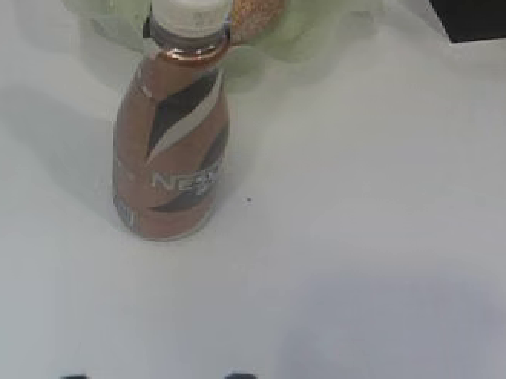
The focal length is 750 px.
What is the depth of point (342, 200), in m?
0.448
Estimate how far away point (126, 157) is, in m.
0.372
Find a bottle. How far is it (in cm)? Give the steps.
Location: (170, 121)
Opposite edges: (124, 95), (224, 99)
Apparent size = √((224 − 124)² + (99 − 95)²) = 100 px
True size ≈ 4.7 cm
Depth = focal length × true size / apparent size = 750 × 4.7 / 100 = 35.2 cm
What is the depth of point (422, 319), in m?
0.409
